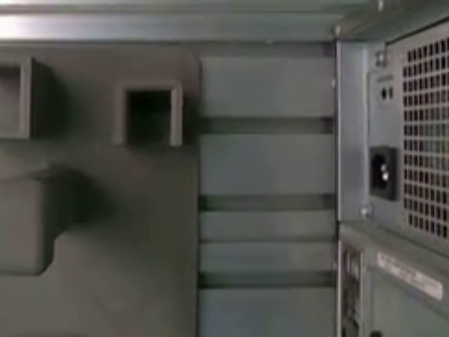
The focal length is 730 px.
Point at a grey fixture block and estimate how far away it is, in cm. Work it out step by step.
Position in the image: (11, 225)
Edge pixels: (13, 179), (17, 272)
Span in pixels = √((17 - 13)² + (272 - 179)²) = 93 px
Real span ≈ 3.0 cm
Distance from the camera = focal length · real span / span in pixels = 730 · 3.0 / 93 = 23.5 cm
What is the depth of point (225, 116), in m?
0.38
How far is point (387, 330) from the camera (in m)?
0.29
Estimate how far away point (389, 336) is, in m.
0.28
